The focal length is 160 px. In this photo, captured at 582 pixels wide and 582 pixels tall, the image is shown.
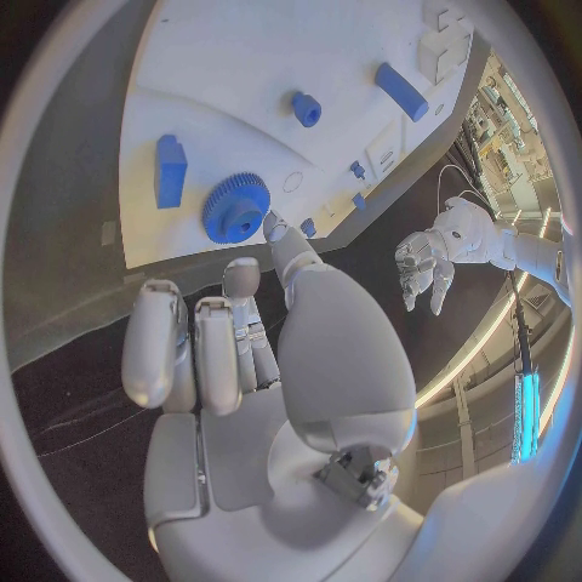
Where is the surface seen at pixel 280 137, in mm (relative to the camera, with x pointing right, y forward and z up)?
(-3, 86, 78)

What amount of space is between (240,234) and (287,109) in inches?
3.28

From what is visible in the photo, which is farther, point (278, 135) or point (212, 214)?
point (212, 214)

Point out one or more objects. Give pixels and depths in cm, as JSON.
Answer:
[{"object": "blue block", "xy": [169, 170], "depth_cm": 5.1}]

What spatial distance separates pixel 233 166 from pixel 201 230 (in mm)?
57

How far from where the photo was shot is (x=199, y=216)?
0.116 m

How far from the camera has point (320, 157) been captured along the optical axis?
121 mm

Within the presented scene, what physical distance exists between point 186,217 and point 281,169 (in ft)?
0.281

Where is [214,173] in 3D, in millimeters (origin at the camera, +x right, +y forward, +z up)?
(-48, 94, 63)

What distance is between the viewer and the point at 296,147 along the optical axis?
3.90 inches

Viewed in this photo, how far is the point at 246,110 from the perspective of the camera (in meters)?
0.061

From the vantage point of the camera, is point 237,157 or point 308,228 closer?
point 237,157

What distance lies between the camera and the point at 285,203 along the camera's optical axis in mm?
176

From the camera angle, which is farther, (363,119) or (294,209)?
(294,209)

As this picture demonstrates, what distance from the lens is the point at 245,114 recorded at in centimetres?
6.3

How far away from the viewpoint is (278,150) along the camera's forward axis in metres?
0.107

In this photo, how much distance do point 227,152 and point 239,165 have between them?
0.015 metres

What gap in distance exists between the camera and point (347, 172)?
0.622 ft
